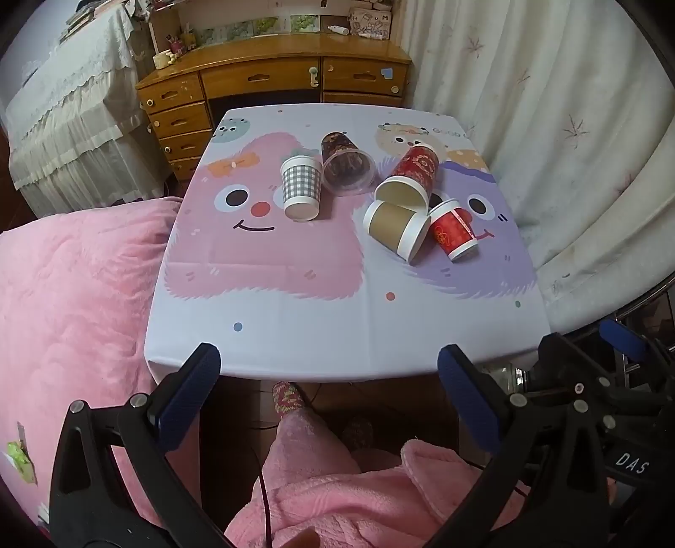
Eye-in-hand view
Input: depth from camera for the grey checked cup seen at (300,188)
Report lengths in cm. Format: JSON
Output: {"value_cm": 46.2}
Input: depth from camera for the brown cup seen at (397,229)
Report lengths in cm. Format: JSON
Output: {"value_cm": 43.2}
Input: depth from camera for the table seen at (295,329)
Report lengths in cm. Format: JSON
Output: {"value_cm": 41.2}
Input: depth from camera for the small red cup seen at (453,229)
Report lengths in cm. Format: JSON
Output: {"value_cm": 42.5}
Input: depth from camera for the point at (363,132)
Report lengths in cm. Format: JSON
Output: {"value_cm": 69.0}
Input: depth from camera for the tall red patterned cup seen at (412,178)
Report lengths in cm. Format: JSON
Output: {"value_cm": 44.5}
